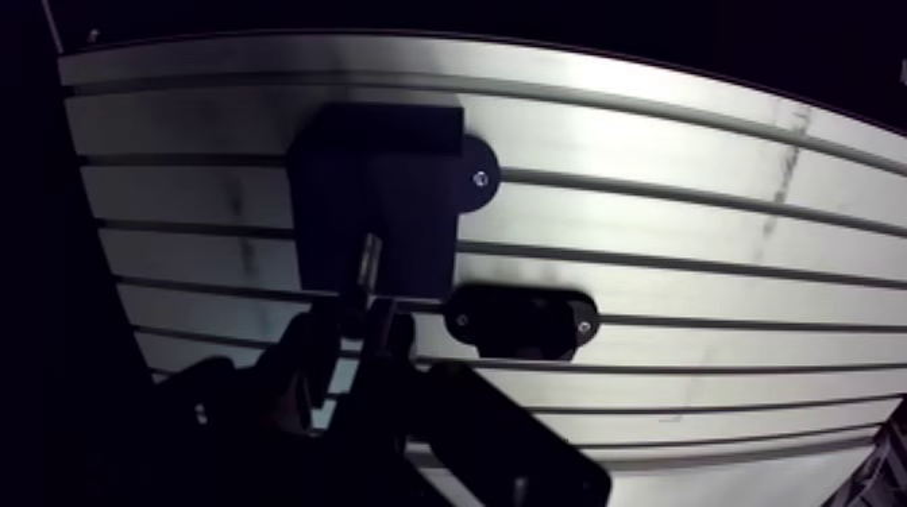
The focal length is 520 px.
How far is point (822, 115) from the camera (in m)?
0.25
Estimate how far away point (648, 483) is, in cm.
45.5
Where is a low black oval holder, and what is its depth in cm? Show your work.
Pixel: (520, 322)
Edges: (445, 317), (600, 327)
Size in pixels = √((600 - 445)² + (327 - 317)²) = 155 px
Real size ≈ 10.5 cm
Depth = focal length · real size / size in pixels = 520 · 10.5 / 155 = 35.2 cm
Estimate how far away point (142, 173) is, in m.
0.29
